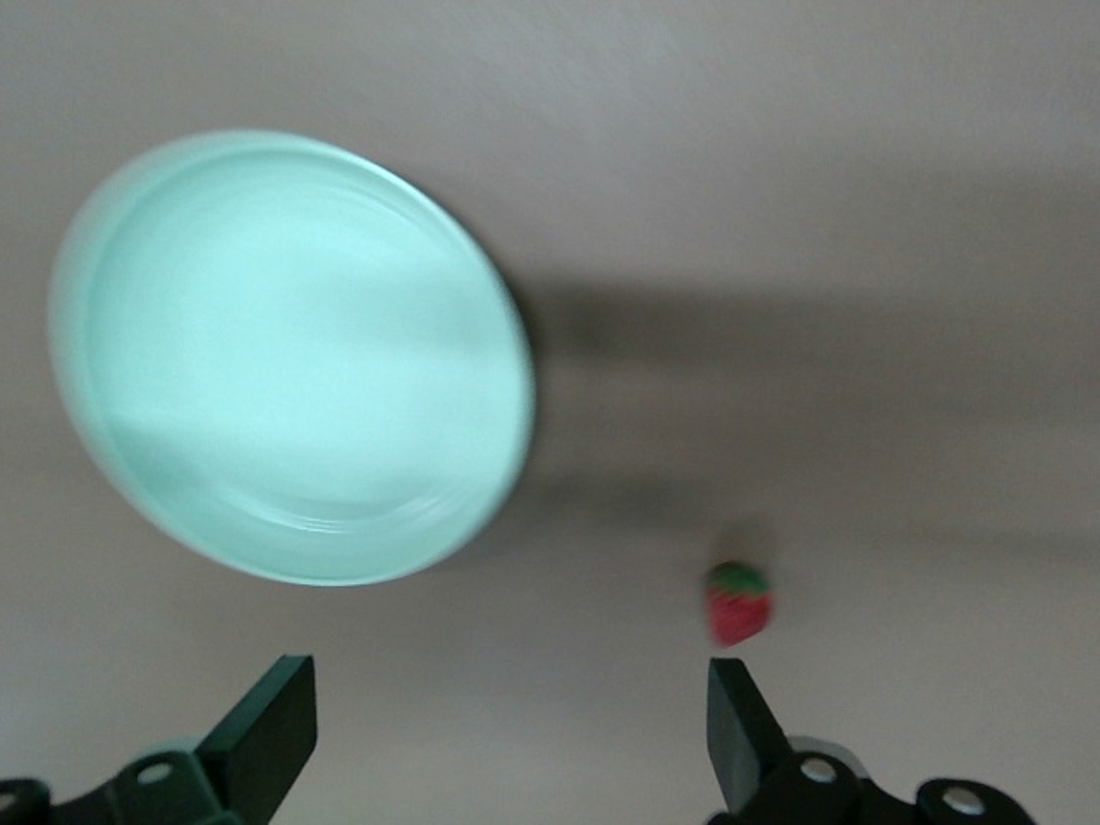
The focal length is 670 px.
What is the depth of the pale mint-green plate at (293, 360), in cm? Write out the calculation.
Actual size ≈ 20.1 cm
Opposite edges: (292, 136), (292, 581)
Size in the image = 581 - 136 = 445 px
Depth = focal length · actual size / size in the image = 670 · 20.1 / 445 = 30.3 cm
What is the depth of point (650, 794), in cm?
38.9
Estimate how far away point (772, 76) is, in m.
0.26
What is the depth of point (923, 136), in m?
0.27
